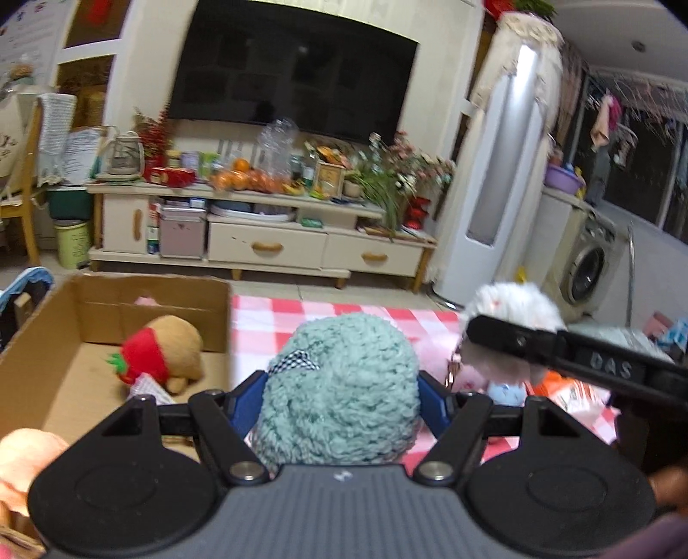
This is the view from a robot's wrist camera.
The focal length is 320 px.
Looking at this photo, what's the depth of the TV cabinet at (x=267, y=245)?
131.9 cm
camera to the strawberry at (x=157, y=354) distance pls
26.2 cm
checking depth order, the spot at pixel (x=269, y=144) or the spot at pixel (x=542, y=271) nearer the camera?
the spot at pixel (x=269, y=144)
Given 30 cm, is the teal knitted plush at (x=344, y=387) nearer the camera than that? True or false?
true
What margin of depth does the spot at pixel (x=168, y=209) have over the spot at pixel (x=217, y=336)?
77.0 cm
Verify: the tall white air conditioner at (x=495, y=181) has smaller depth from the camera than the spot at pixel (x=438, y=147). True or false?
true
Can you tell how far the spot at pixel (x=125, y=290) is from the camera?
29.3 cm
